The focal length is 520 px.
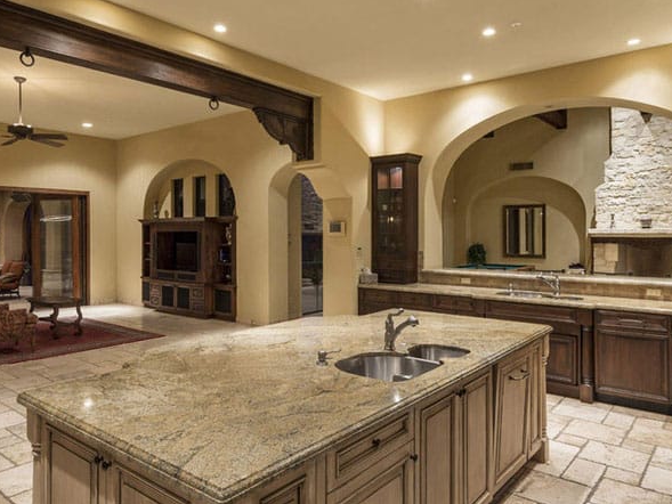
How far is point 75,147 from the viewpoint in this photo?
1027 cm

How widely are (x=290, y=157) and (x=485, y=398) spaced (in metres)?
5.98

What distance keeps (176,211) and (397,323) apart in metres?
7.96

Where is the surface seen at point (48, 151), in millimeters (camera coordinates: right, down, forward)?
(-5296, -1850, 9888)

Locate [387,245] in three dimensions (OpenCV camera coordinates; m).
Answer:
(0.65, -0.07, 6.60)

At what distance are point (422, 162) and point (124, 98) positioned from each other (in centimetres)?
435

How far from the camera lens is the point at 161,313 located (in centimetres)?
975

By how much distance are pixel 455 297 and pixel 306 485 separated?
419 centimetres

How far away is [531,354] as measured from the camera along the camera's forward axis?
3.03 metres

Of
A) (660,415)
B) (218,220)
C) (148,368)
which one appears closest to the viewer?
(148,368)

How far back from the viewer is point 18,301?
11371 millimetres

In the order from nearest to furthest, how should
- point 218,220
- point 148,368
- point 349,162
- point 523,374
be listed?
point 148,368 < point 523,374 < point 349,162 < point 218,220

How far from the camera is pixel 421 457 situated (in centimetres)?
199

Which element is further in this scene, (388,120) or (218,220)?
(218,220)

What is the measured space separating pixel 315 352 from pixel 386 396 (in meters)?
0.77

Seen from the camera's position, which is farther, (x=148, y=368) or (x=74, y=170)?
(x=74, y=170)

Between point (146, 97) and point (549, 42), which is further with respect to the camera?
point (146, 97)

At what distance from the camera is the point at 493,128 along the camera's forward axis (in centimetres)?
644

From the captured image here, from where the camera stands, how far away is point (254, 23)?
458cm

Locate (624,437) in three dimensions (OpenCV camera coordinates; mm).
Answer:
(2143, 1377, 3760)

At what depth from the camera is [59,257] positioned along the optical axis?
11050 millimetres

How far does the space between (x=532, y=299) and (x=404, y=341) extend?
2496 millimetres

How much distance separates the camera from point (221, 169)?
899cm
